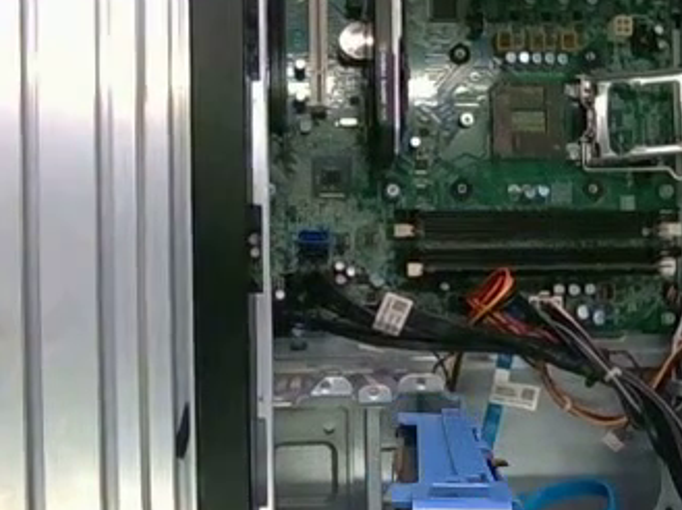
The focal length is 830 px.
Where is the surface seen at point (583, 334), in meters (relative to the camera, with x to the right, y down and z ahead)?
(0.120, 0.039, 0.397)

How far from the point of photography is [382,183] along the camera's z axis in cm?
45.3

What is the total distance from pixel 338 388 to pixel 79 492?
8.81 inches

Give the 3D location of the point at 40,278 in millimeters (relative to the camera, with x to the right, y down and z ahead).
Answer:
(-164, 14, 463)

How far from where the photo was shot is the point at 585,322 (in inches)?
17.58

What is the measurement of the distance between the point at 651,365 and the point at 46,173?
1.161ft

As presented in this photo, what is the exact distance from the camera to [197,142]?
293 mm

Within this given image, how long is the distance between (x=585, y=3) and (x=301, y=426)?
286 mm

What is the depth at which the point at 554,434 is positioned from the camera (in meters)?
0.464

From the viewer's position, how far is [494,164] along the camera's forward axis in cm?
45.6

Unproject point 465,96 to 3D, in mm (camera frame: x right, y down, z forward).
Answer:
(69, -87, 458)

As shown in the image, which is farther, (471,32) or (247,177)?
(471,32)

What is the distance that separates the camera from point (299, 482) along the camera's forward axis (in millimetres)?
454

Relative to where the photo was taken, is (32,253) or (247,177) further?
(32,253)

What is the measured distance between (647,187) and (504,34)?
0.387 feet

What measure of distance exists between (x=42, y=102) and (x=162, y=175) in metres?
0.076

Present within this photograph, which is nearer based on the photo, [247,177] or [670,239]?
[247,177]

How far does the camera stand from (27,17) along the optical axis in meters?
0.472

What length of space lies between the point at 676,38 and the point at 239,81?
0.290 metres

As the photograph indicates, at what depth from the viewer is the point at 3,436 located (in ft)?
1.500

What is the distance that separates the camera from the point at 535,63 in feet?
1.506
